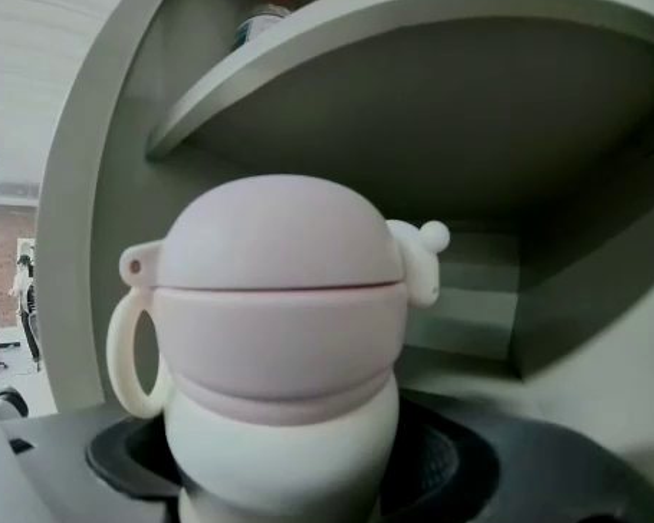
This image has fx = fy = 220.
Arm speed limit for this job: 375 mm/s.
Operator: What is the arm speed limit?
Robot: 375 mm/s
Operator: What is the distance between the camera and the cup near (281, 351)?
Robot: 0.047 m
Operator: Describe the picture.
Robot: A pink and cream lidded cup with a loop handle stands in front of a gray-green curved shelf, above dark gripper parts, with a person far off at the left.
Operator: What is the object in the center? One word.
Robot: Cup
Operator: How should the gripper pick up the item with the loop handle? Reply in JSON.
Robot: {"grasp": "around the body or by the loop handle", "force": "gentle", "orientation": "keep upright", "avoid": "pulling on the lid"}
